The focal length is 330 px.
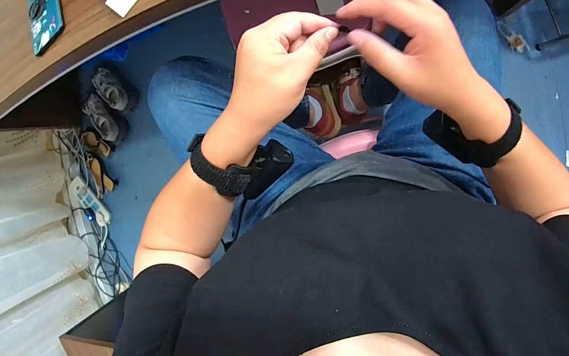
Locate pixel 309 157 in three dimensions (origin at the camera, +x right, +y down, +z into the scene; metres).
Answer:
(0.039, -0.032, 0.511)

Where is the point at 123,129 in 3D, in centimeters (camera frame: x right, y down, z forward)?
(-62.1, -18.4, 115.0)

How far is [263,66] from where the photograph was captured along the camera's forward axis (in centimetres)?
24.2

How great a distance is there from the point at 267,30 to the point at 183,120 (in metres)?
0.294

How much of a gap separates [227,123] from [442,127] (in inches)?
8.49

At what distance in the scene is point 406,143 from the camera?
0.466 meters

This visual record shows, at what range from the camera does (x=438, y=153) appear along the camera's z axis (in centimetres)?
43.7

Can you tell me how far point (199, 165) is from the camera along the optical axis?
301 millimetres

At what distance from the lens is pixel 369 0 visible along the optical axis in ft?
0.714

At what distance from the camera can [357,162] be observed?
39.4 cm

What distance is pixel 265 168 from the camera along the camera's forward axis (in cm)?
34.6

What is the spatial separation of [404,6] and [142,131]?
1.101m

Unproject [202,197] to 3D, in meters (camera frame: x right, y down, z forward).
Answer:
(-0.080, 0.019, 0.313)

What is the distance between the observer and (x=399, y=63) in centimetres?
22.9

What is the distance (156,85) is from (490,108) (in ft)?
1.542

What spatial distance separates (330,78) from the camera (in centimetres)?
83.1
